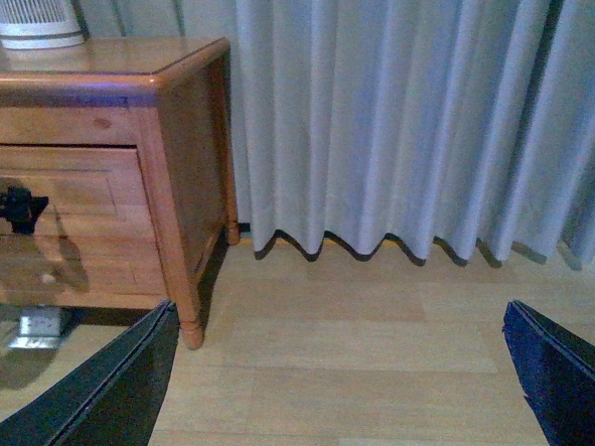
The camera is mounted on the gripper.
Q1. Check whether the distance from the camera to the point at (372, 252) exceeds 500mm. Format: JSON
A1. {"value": true}

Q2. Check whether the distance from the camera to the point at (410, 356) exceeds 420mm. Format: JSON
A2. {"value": true}

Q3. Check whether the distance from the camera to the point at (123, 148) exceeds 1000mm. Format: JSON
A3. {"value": false}

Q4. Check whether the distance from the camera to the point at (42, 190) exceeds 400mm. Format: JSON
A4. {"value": true}

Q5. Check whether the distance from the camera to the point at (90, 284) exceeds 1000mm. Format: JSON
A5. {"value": false}

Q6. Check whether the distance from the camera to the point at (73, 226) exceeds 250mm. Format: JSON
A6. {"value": true}

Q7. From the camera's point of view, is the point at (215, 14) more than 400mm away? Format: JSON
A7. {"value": true}

